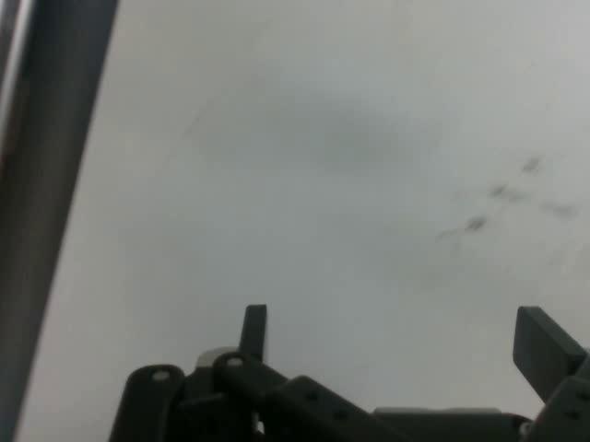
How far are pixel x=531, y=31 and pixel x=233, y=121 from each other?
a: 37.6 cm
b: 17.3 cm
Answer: b
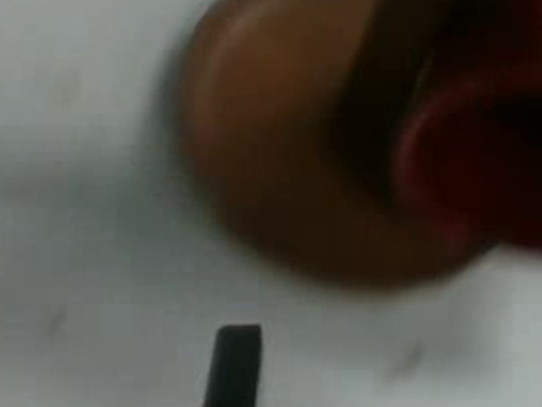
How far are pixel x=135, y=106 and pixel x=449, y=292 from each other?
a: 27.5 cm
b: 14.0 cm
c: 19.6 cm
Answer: b
